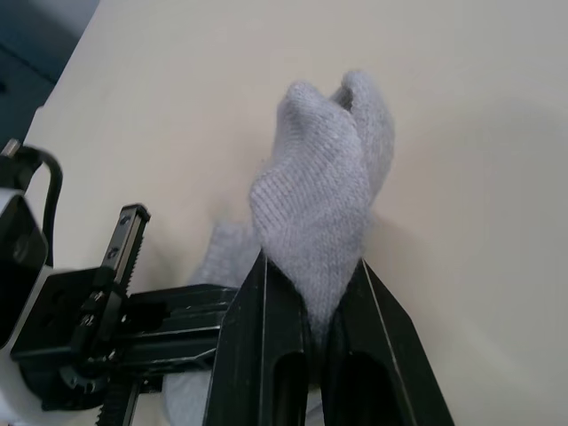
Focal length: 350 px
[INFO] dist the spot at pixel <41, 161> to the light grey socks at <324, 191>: 13 cm
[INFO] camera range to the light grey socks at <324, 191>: 6 cm
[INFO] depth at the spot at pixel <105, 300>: 13 cm
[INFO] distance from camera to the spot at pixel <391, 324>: 6 cm
